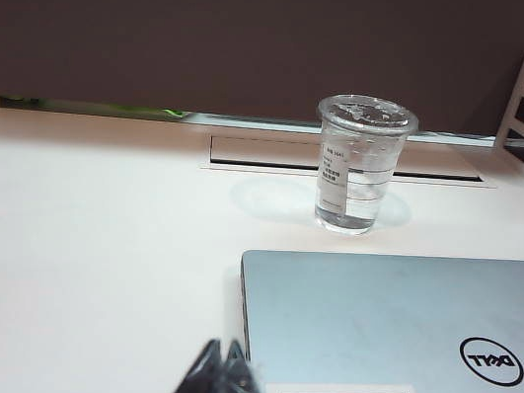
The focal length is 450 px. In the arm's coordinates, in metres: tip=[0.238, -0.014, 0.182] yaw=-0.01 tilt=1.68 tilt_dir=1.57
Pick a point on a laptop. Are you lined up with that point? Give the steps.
Laptop: at (475, 334)
Where the gripper would land if lowered vertically: below the image
Gap right in the image ~ 0.169 m
Gap up in the image ~ 0.180 m
Image right, in the arm's axes = (cos(yaw), sin(yaw)) = (cos(-0.01), sin(-0.01)) = (1.000, -0.010)
Image up, in the arm's axes = (-sin(yaw), cos(yaw)) = (0.010, 1.000)
Move = gap right * image right + gap up * image up = 0.169 * (1.000, -0.010) + 0.180 * (0.010, 1.000) = (0.171, 0.178) m
Target = tip + move = (0.238, -0.014) + (0.171, 0.178) = (0.409, 0.164) m
Distance to move = sqrt(0.171**2 + 0.178**2) = 0.247 m
Lined up (within 0.02 m)? 0.247 >= 0.02, so no
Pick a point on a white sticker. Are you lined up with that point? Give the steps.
White sticker: at (335, 156)
Where the gripper would land if lowered vertically: below the image
Gap right in the image ~ 0.077 m
Gap up in the image ~ 0.324 m
Image right, in the arm's axes = (cos(yaw), sin(yaw)) = (cos(-0.01), sin(-0.01)) = (1.000, -0.010)
Image up, in the arm's axes = (-sin(yaw), cos(yaw)) = (0.010, 1.000)
Move = gap right * image right + gap up * image up = 0.077 * (1.000, -0.010) + 0.324 * (0.010, 1.000) = (0.080, 0.323) m
Target = tip + move = (0.238, -0.014) + (0.080, 0.323) = (0.318, 0.309) m
Distance to move = sqrt(0.080**2 + 0.323**2) = 0.333 m
Lined up (within 0.02 m)? 0.333 >= 0.02, so no
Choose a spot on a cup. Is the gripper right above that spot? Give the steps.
Cup: at (365, 129)
Where the gripper would land if lowered vertically: below the image
Gap right in the image ~ 0.097 m
Gap up in the image ~ 0.309 m
Image right, in the arm's axes = (cos(yaw), sin(yaw)) = (cos(-0.01), sin(-0.01)) = (1.000, -0.010)
Image up, in the arm's axes = (-sin(yaw), cos(yaw)) = (0.010, 1.000)
Move = gap right * image right + gap up * image up = 0.097 * (1.000, -0.010) + 0.309 * (0.010, 1.000) = (0.100, 0.308) m
Target = tip + move = (0.238, -0.014) + (0.100, 0.308) = (0.338, 0.294) m
Distance to move = sqrt(0.100**2 + 0.308**2) = 0.324 m
Lined up (within 0.02 m)? 0.324 >= 0.02, so no
